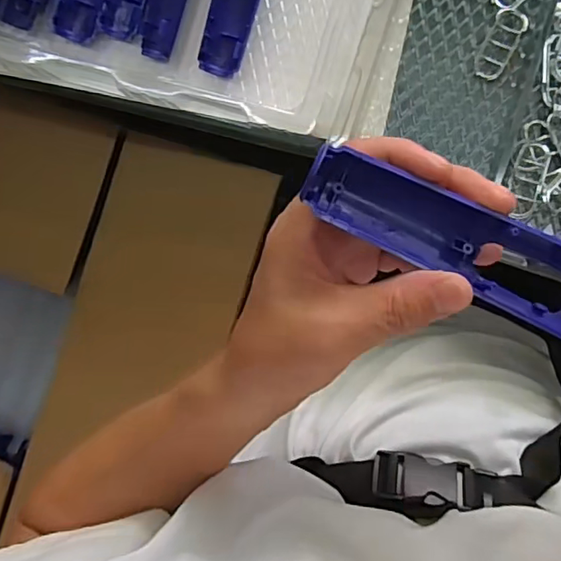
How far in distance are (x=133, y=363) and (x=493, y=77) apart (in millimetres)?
464

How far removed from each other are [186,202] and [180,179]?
0.087ft

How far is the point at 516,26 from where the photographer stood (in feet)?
1.110

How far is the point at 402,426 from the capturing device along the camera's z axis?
35.3cm

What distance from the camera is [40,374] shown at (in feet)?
2.104

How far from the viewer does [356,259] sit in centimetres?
27.7

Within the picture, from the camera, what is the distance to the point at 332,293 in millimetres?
232

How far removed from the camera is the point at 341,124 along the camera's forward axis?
353 mm

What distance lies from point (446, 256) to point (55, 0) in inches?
13.92

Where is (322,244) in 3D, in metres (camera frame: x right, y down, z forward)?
(0.020, -0.017, 0.242)

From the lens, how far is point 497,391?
15.11 inches

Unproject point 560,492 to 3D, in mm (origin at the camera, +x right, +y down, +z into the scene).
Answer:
(174, 130, 330)

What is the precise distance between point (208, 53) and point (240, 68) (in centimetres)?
2.5

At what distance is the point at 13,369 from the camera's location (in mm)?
649

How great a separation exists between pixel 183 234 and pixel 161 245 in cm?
2.6

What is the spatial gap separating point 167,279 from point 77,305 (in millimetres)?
91

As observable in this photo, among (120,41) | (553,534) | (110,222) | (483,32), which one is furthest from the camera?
(110,222)

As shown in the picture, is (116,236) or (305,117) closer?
(305,117)

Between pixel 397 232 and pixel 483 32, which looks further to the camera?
pixel 483 32

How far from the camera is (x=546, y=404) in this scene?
0.379 m

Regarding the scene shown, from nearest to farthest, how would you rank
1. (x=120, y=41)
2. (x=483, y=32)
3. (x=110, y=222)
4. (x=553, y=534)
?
1. (x=553, y=534)
2. (x=483, y=32)
3. (x=120, y=41)
4. (x=110, y=222)

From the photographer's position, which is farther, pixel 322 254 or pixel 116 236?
pixel 116 236

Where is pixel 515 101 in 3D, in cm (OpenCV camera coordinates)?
(16.4, -12.5, 34.2)
